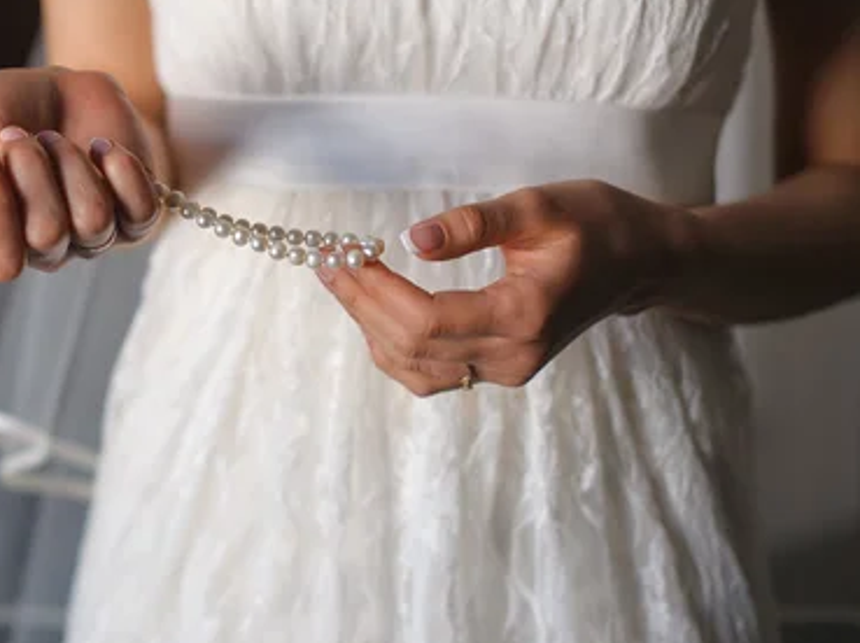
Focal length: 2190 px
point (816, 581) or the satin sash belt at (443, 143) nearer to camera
The satin sash belt at (443, 143)
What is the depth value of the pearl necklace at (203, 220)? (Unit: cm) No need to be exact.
97 centimetres
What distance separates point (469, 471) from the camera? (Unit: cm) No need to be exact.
102 centimetres
